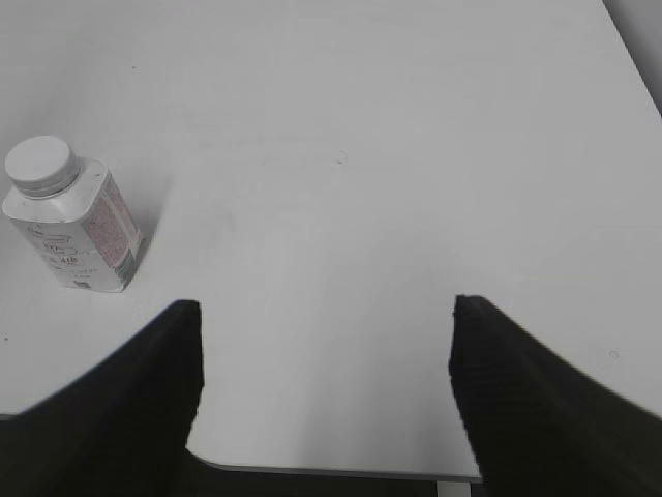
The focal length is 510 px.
> If a vertical line through the gripper splits the frame and I delete the piece lacking the bottle @ (65, 204), is it the right or left piece that gets deleted?
right
> Sorting the image centre and the cap @ (42, 166) by x ascending, which comes first, the object or the centre?
the object
> Could a small leftward step, from the camera's view, help line the gripper up with the bottle @ (65, 204)?
yes
> Which direction, left or right, do you sweep the cap @ (42, 166) to get it farther from the gripper, as the camera sees it?
left
